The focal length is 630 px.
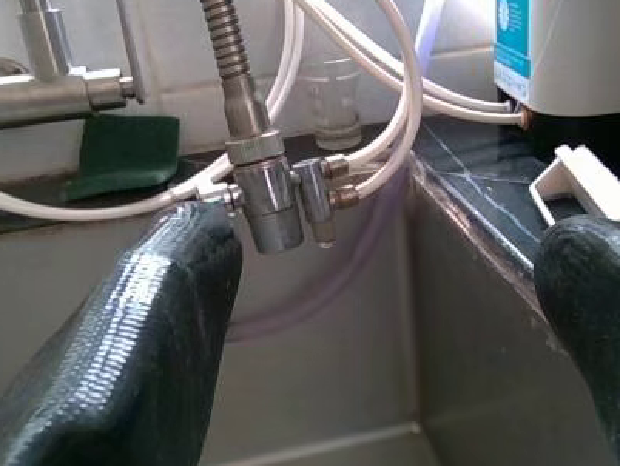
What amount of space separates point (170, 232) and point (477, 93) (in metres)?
0.368

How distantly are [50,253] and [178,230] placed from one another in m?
0.331

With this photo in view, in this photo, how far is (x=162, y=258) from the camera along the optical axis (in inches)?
3.06

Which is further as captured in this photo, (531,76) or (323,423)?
(323,423)

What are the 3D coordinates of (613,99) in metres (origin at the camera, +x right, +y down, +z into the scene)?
(0.158, -0.070, 0.306)

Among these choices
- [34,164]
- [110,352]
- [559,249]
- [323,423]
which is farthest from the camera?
[323,423]

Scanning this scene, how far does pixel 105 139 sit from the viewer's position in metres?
0.406

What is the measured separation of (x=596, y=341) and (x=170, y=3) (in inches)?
14.34

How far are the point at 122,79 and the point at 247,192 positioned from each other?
15.5cm

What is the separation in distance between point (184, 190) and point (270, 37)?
0.119 m

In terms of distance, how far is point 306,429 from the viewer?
48.0 centimetres

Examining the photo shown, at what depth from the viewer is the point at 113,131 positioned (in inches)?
16.07

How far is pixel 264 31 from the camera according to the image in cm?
40.4

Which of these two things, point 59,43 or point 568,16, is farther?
point 59,43

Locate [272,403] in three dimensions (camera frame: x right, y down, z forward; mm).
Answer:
(-27, 125, 465)

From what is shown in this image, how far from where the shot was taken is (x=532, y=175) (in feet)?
1.056

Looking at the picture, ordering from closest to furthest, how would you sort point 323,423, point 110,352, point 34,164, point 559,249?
1. point 110,352
2. point 559,249
3. point 34,164
4. point 323,423

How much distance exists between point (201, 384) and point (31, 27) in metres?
0.327

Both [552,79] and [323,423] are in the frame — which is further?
[323,423]

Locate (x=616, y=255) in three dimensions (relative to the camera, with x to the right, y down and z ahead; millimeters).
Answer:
(41, 3, 80)

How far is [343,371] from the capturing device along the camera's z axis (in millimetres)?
461

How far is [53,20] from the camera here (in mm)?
350

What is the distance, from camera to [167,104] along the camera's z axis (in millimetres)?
412
